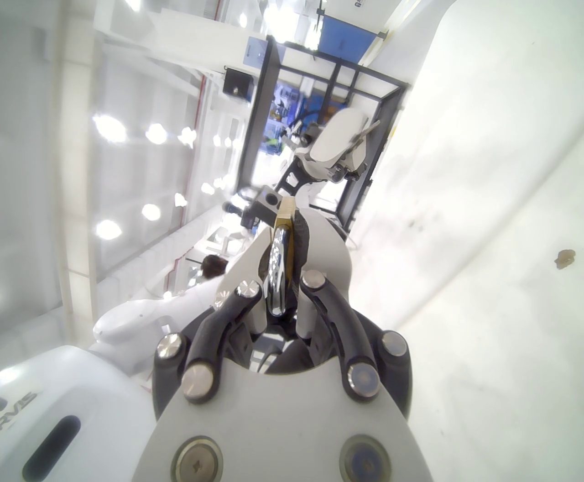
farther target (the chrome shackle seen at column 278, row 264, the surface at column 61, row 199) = the surface at column 61, row 199
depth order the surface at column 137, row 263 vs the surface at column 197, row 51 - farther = the surface at column 137, row 263
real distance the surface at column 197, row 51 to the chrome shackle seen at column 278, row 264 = 16.2 ft
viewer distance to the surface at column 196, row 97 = 16.5 ft
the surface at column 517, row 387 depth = 0.4 ft
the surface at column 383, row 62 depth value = 10.3 ft
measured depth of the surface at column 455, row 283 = 0.7 ft
